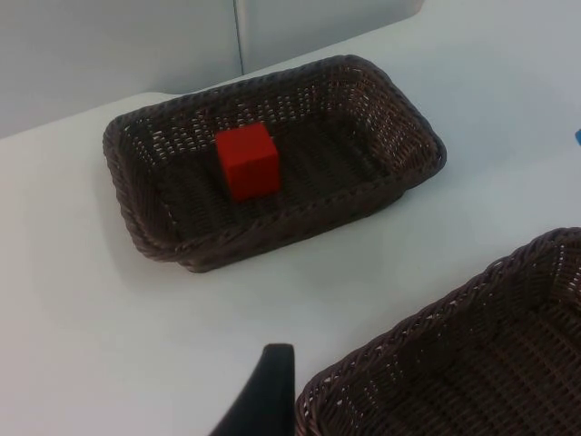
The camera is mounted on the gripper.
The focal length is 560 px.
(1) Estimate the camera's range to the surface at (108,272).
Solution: 0.52 m
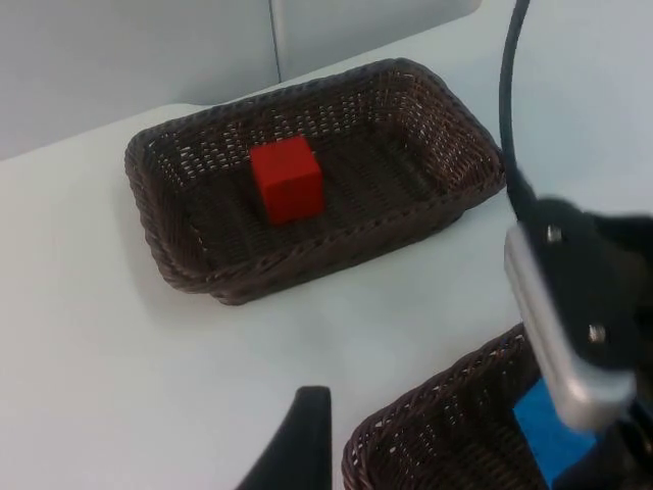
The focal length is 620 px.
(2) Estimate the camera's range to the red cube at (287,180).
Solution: 0.51 m
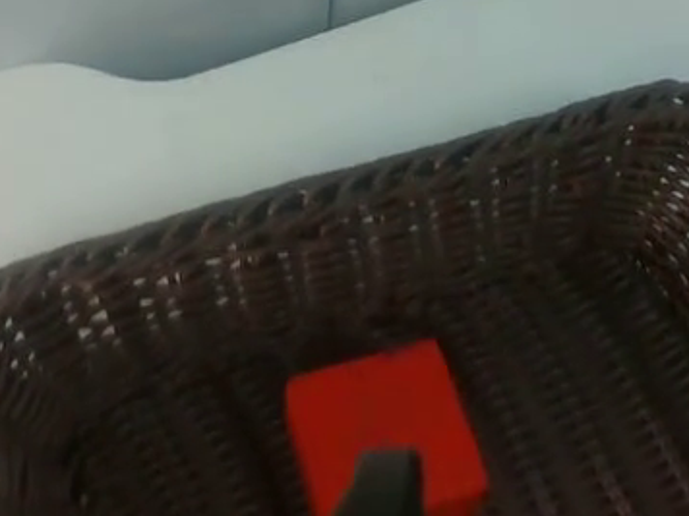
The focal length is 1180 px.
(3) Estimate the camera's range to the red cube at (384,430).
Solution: 0.35 m
